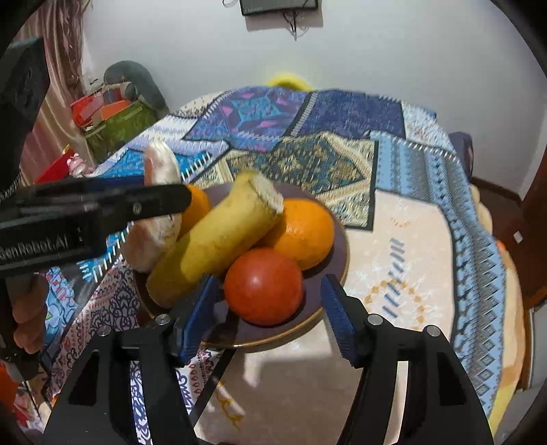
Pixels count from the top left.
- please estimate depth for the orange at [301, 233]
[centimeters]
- roughly 14.2 cm
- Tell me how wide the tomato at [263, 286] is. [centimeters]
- roughly 4.9 cm
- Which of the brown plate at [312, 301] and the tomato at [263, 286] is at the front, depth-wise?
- the tomato
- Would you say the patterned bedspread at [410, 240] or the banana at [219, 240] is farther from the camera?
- the patterned bedspread
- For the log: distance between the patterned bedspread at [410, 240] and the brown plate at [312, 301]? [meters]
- roughly 0.120 m
